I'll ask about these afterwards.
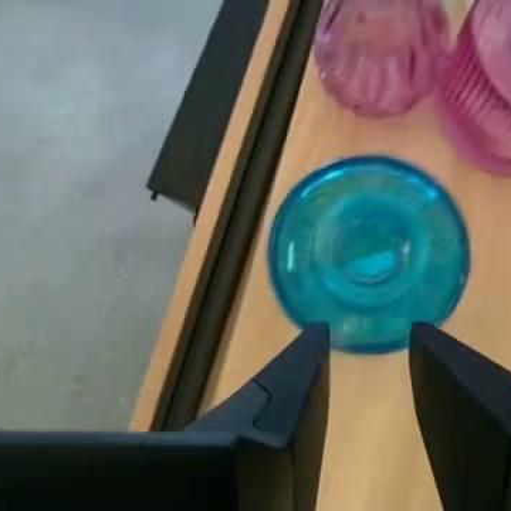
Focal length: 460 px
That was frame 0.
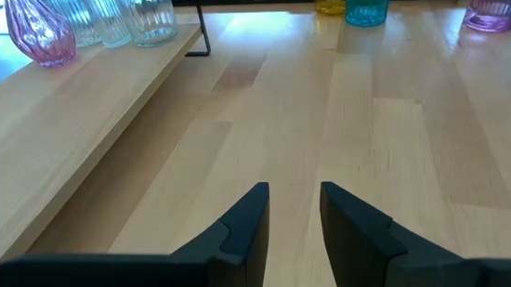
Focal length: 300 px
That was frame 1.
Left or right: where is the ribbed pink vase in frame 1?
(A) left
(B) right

(A)

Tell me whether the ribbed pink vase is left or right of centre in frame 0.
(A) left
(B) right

(B)

